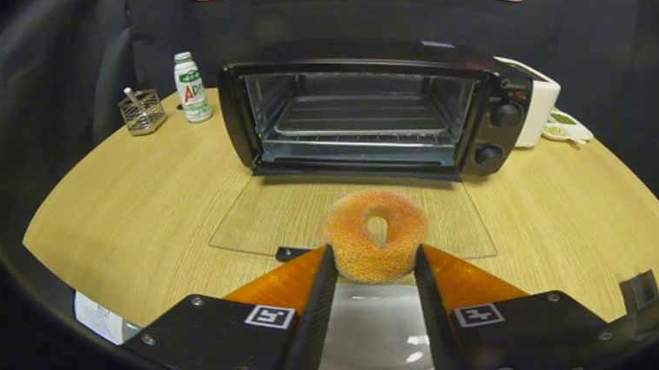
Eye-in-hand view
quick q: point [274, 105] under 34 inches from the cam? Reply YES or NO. YES
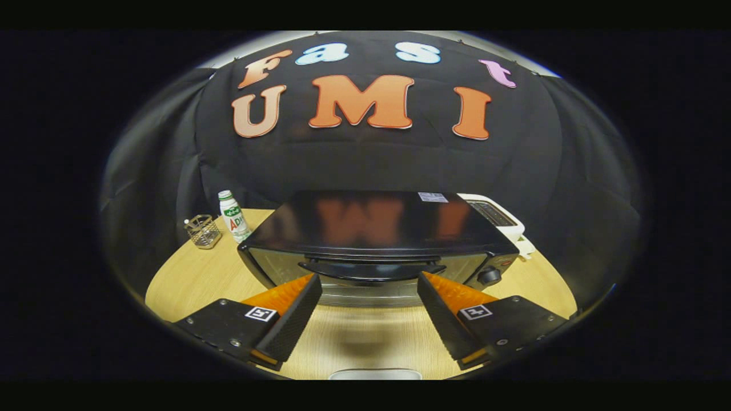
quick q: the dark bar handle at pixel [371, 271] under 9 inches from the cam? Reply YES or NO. YES
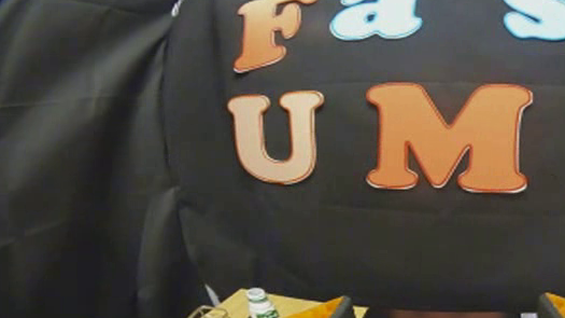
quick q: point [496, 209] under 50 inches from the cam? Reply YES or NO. YES
